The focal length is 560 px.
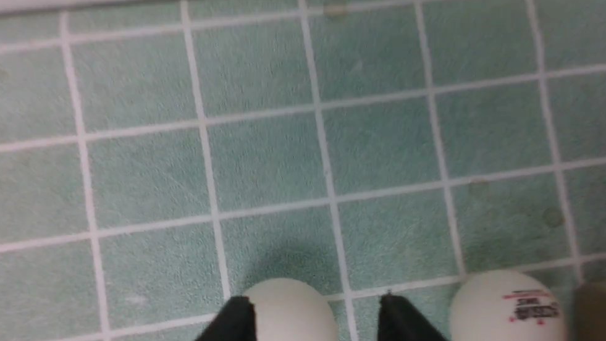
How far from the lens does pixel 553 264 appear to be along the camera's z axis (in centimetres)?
22.8

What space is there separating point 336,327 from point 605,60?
16.0 cm

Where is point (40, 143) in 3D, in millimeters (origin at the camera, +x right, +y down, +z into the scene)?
(-104, -11, 223)

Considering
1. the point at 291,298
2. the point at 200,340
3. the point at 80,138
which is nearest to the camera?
the point at 200,340

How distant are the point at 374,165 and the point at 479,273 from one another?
0.201 ft

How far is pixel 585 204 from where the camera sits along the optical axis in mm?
231

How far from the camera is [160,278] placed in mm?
218

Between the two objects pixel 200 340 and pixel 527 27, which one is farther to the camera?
pixel 527 27

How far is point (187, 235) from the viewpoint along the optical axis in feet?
0.726

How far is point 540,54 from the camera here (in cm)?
23.9

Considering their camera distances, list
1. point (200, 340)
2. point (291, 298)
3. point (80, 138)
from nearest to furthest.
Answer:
point (200, 340)
point (291, 298)
point (80, 138)

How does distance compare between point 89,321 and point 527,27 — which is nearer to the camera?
point 89,321

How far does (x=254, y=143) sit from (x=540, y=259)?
0.126m

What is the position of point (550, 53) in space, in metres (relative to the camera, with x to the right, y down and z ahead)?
(0.105, -0.049, 0.239)

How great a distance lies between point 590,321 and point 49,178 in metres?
0.218

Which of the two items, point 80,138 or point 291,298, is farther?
point 80,138

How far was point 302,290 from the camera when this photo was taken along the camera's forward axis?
0.204 m

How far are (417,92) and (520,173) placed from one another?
0.178 feet

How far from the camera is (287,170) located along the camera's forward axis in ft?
0.745

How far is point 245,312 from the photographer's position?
0.104m

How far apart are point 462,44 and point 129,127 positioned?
0.467 feet

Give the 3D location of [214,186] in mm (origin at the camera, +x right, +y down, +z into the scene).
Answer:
(-36, 7, 225)

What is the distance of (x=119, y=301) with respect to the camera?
21.6 cm
